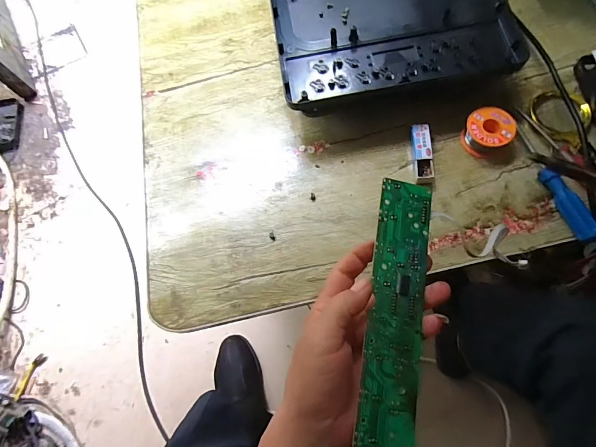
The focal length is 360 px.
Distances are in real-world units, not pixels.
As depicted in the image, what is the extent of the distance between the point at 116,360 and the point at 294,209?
693 mm

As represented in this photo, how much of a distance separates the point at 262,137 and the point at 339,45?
152 mm

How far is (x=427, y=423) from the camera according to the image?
0.755 meters

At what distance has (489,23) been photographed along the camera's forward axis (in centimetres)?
42.8

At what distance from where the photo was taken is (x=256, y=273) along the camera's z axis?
416 millimetres

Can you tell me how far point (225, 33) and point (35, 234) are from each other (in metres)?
0.810

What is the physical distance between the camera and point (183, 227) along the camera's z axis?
447 mm

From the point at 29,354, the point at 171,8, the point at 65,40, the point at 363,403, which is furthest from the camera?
the point at 65,40

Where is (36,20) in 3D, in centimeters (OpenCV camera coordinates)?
(-94.7, -73.7, 132.8)

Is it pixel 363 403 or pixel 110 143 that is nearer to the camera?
pixel 363 403

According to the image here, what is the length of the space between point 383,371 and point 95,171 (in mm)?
1055

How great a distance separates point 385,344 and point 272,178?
253mm

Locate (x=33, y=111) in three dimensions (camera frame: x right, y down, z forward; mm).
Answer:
(-820, -348, 1143)

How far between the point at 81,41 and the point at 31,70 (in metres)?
0.185

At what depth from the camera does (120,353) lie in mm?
869

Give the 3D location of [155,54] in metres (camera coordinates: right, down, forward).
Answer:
(-0.219, -0.261, 0.557)

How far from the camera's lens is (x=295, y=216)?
43.2 cm

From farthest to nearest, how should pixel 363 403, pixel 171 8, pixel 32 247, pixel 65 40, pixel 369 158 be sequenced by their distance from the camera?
pixel 65 40 > pixel 32 247 > pixel 171 8 > pixel 369 158 > pixel 363 403

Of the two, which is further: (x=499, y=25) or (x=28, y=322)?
(x=28, y=322)

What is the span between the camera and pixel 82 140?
1.113m

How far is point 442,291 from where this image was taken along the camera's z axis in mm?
285

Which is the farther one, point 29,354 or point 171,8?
point 29,354

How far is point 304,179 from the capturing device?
44.7cm
